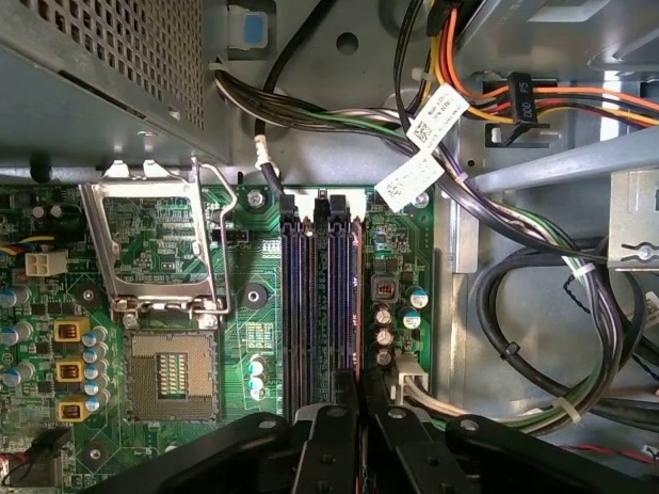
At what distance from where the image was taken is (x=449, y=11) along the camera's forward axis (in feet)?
0.453

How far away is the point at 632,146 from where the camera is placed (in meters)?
0.084

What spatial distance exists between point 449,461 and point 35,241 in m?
0.187

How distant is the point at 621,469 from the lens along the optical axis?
203 millimetres

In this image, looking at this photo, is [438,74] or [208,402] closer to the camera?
[438,74]

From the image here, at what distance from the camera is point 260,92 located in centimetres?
17.4

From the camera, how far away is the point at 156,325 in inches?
7.45

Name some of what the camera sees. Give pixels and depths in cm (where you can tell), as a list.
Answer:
- ram (357, 311)
- open processor socket (169, 376): 19.1 cm

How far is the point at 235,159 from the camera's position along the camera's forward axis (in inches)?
7.71

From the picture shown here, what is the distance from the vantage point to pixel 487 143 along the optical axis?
0.189 m

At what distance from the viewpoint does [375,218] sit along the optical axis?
18.8 centimetres

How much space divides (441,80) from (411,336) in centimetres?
10.8

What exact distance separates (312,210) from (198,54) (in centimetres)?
7.1

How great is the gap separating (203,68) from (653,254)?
6.83 inches

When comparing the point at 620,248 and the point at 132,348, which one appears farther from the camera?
the point at 132,348

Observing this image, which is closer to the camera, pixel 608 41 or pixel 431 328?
pixel 608 41

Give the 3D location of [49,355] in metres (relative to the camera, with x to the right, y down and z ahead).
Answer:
(-0.129, 0.050, 0.191)

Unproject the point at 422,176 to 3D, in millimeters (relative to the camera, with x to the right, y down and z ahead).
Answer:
(35, -26, 158)
